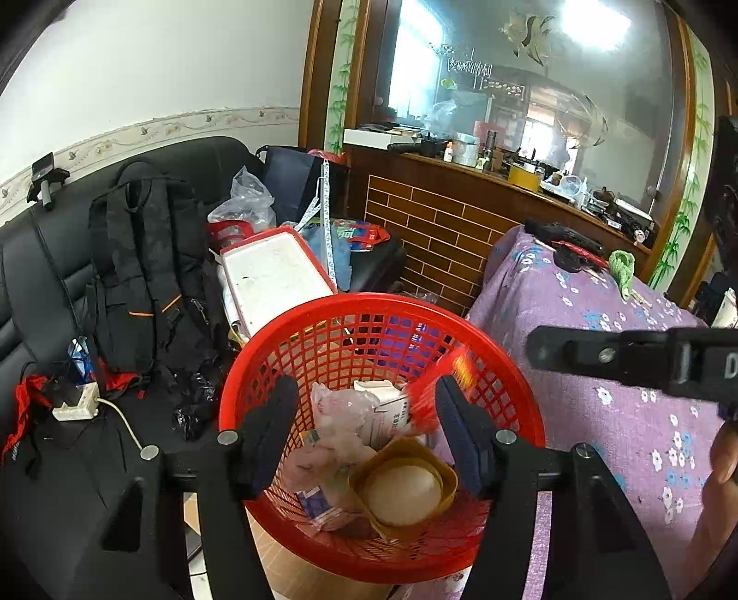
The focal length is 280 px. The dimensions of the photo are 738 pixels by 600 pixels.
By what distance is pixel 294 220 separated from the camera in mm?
907

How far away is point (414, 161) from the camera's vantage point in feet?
2.892

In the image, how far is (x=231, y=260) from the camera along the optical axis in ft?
2.220

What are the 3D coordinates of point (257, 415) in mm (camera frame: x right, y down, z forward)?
(-38, 38, 89)

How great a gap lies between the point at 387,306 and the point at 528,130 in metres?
0.988

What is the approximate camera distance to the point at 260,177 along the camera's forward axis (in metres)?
0.900

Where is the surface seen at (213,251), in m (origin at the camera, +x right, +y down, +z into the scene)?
(-0.431, -0.157, 0.703)

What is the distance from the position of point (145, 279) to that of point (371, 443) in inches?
22.70

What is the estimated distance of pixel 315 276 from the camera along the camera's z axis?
66.0 cm

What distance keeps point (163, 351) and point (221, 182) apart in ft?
2.038

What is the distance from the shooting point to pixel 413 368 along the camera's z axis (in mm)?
260

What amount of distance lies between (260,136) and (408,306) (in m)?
1.339

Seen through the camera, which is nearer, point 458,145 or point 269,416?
point 269,416

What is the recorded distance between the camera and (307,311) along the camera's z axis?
20.7cm

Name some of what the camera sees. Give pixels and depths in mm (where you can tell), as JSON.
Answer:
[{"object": "tan paper bowl", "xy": [406, 485]}, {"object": "blurred red wrapper", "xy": [425, 391]}, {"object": "round red plastic mesh basket", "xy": [517, 416]}, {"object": "white carton", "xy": [392, 406], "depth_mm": 231}]

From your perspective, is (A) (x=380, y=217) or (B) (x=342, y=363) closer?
(B) (x=342, y=363)

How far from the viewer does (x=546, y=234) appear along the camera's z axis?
0.528 meters

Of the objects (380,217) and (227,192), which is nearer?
(227,192)
